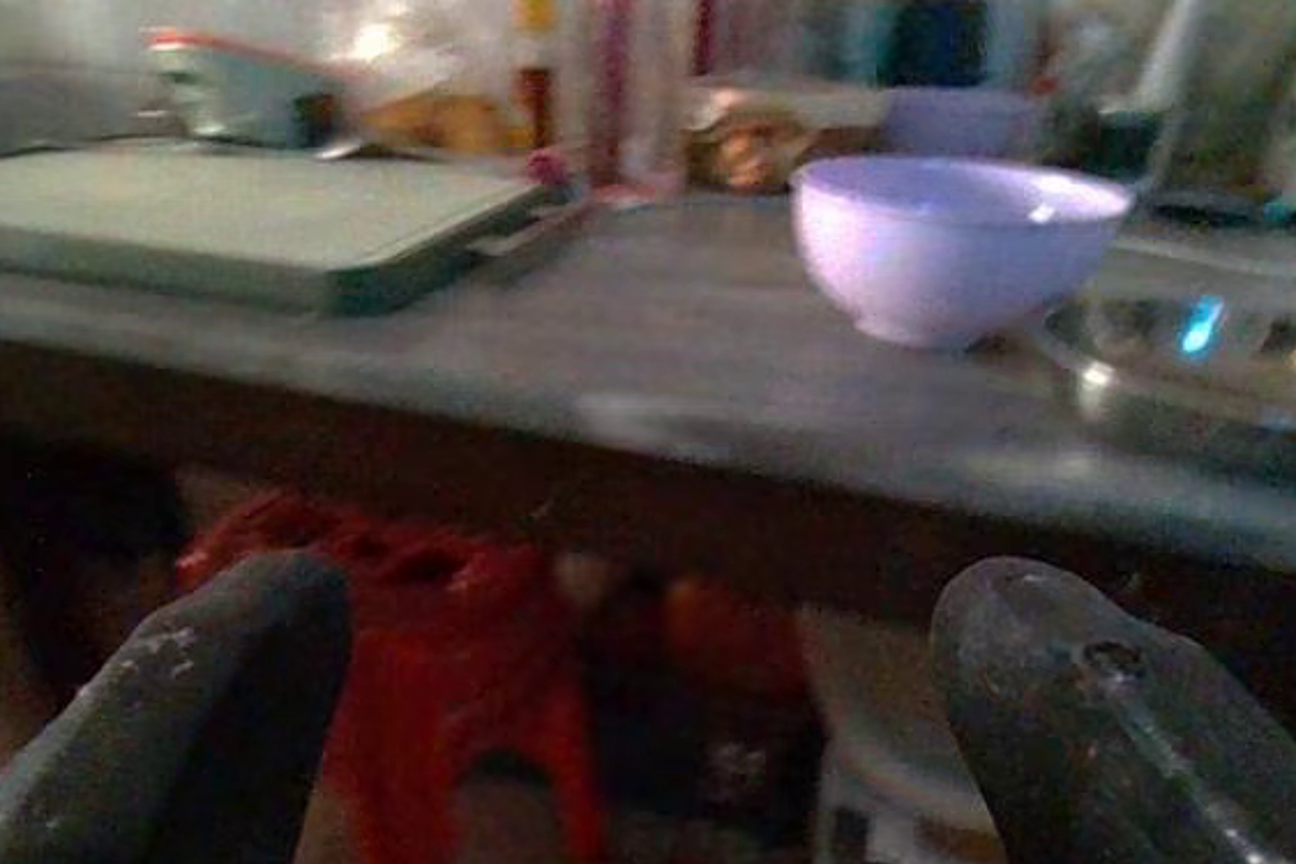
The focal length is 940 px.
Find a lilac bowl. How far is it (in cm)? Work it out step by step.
Location: (937, 252)
Endpoints: (798, 247), (1099, 261)
Size in the image = sqrt((1099 - 798)**2 + (261 - 247)**2) = 301 px
Real size ~ 11.8 cm
Depth = focal length * real size / size in the image = 940 * 11.8 / 301 = 36.9 cm
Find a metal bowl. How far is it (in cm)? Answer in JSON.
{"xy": [1204, 402], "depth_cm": 30.4}
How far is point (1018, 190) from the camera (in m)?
0.421
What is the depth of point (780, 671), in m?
0.889
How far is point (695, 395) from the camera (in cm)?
34.4
